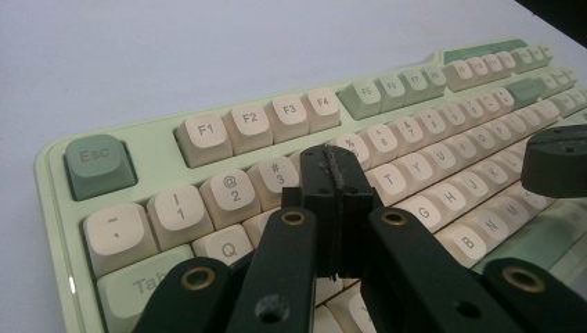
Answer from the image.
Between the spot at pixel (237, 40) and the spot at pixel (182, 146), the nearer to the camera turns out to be the spot at pixel (182, 146).
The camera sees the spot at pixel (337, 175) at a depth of 0.081 metres.
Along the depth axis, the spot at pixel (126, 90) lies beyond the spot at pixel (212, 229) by 0.066 metres.
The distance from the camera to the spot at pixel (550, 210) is 0.154 metres.
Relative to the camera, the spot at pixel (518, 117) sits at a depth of 0.192 metres.
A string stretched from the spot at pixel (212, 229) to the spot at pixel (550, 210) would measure 0.169 metres.
